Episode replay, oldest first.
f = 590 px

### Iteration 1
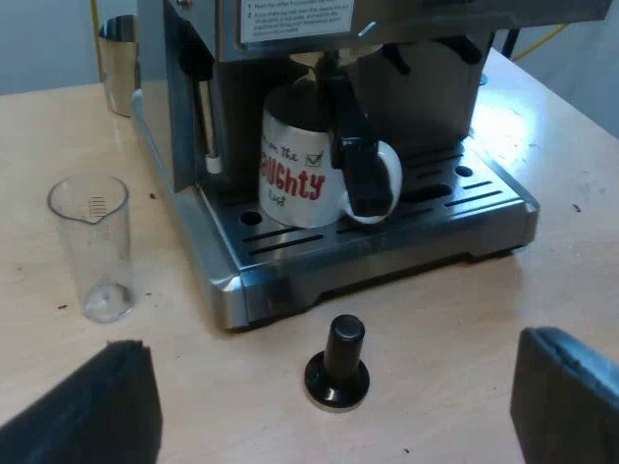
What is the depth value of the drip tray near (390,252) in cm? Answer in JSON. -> {"answer_cm": 50.0}

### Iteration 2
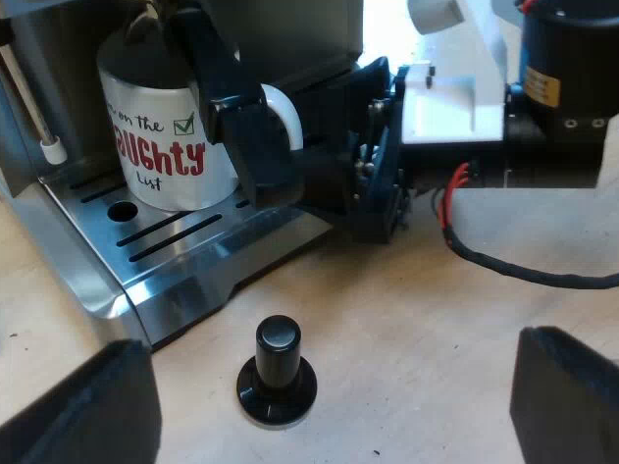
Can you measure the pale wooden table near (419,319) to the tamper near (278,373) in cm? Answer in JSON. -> {"answer_cm": 12.7}
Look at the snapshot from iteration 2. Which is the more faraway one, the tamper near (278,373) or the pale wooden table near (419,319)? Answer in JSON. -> {"answer": "pale wooden table"}
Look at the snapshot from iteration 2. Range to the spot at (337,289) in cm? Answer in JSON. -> {"answer_cm": 43.0}

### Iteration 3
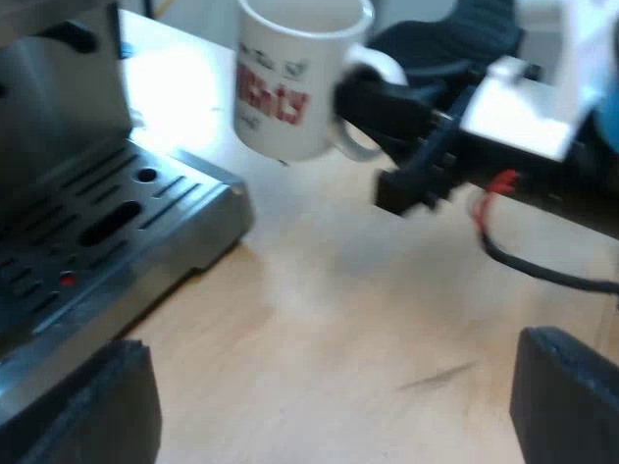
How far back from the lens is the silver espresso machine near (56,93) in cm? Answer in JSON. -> {"answer_cm": 44.1}
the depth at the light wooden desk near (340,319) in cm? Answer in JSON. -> {"answer_cm": 45.7}
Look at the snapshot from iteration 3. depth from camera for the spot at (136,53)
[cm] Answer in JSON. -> {"answer_cm": 74.0}
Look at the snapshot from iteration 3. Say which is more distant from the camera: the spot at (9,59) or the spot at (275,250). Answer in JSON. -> {"answer": "spot at (275,250)"}

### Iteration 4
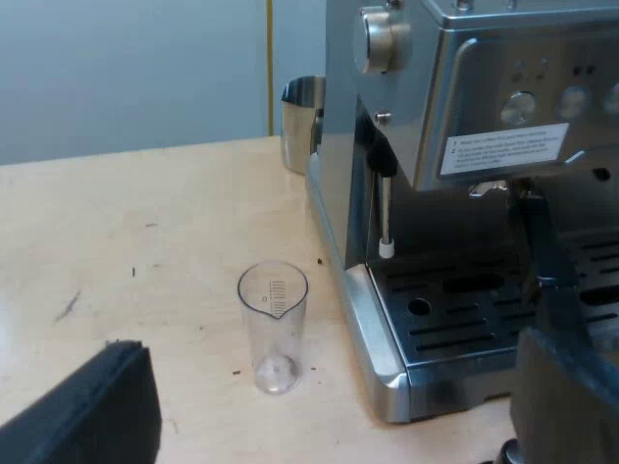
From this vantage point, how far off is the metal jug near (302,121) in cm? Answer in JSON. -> {"answer_cm": 67.2}
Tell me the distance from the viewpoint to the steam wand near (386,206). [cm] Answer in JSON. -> {"answer_cm": 47.1}
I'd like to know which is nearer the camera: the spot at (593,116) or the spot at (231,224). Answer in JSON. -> {"answer": "spot at (593,116)"}

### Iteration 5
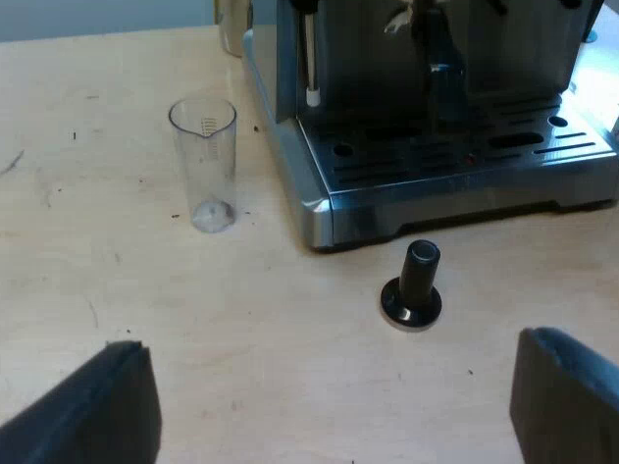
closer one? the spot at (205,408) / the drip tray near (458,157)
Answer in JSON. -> {"answer": "spot at (205,408)"}
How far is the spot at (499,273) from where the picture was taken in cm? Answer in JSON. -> {"answer_cm": 51.9}
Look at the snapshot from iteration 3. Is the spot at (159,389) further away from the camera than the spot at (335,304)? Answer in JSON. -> {"answer": false}
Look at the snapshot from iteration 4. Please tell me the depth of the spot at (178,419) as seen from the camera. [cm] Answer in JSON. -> {"answer_cm": 47.8}
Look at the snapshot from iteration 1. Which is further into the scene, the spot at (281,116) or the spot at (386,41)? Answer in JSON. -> {"answer": "spot at (281,116)"}
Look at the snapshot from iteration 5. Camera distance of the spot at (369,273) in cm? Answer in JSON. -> {"answer_cm": 51.3}
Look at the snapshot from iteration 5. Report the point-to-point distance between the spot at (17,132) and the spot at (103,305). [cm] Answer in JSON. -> {"answer_cm": 25.8}
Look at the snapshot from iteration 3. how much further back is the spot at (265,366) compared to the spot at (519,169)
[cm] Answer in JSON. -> {"answer_cm": 12.3}
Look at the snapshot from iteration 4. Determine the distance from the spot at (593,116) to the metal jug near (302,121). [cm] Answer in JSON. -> {"answer_cm": 39.0}
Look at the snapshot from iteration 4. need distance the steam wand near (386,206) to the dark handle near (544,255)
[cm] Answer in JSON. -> {"answer_cm": 15.7}
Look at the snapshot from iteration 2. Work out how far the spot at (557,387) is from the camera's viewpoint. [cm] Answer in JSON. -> {"answer_cm": 9.8}
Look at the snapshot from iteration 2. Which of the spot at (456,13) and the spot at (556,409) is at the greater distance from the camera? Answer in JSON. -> {"answer": "spot at (456,13)"}
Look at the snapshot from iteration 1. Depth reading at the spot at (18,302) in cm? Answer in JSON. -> {"answer_cm": 48.4}
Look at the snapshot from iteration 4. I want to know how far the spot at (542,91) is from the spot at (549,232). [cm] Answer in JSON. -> {"answer_cm": 8.7}
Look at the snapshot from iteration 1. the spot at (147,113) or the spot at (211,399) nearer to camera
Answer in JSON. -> {"answer": "spot at (211,399)"}
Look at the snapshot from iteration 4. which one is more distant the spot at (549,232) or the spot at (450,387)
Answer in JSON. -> {"answer": "spot at (450,387)"}
